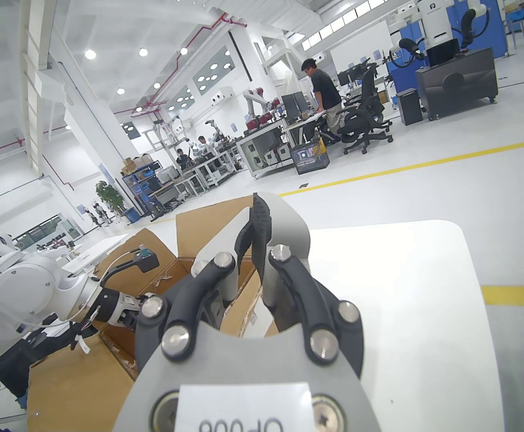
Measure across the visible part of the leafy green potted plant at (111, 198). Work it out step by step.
Actual span ≈ 88.7 cm
Edge pixels: (98, 182), (123, 211)
Apparent span = sqrt((123 - 98)^2 + (211 - 182)^2) = 38 px
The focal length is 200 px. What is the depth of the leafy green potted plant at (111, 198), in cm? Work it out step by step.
Depth = focal length * actual span / apparent span = 200 * 88.7 / 38 = 466.8 cm
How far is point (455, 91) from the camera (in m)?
2.13
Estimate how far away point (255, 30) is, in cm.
495.8
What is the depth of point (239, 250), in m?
0.10
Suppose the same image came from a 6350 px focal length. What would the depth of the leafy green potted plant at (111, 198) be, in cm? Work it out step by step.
Depth = focal length * actual span / apparent span = 6350 * 88.7 / 38 = 14822.2 cm
